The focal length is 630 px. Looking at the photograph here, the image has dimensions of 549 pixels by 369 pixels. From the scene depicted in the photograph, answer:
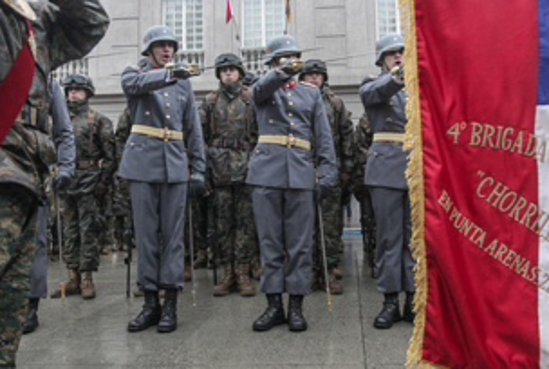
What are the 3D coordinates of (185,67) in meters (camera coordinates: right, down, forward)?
(-0.69, -0.91, 4.94)

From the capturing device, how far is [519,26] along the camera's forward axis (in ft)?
8.33

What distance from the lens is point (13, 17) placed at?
2.91 meters

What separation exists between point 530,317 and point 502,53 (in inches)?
42.8

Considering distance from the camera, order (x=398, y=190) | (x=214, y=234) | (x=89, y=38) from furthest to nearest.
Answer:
(x=214, y=234)
(x=398, y=190)
(x=89, y=38)

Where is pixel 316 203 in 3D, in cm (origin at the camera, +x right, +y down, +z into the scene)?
(44, 18, 648)

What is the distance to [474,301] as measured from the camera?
101 inches

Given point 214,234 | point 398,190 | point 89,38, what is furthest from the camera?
point 214,234

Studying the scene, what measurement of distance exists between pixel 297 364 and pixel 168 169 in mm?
2058

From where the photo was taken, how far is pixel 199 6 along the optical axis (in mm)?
16664

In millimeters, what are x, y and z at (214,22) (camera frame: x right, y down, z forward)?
(-1571, -4234, 16410)

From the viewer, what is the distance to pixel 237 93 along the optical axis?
284 inches

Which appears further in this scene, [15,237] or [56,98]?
[56,98]

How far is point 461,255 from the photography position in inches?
102

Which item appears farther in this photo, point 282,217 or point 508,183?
point 282,217

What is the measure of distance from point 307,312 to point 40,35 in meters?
3.34

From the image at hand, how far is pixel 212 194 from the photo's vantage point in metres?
7.69

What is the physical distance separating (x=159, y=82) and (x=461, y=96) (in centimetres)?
299

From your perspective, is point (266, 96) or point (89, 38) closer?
point (89, 38)

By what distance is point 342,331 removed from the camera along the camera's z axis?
474cm

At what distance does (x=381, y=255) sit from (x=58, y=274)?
4.82m

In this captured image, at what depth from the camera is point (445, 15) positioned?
8.51ft

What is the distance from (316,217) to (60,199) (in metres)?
2.71
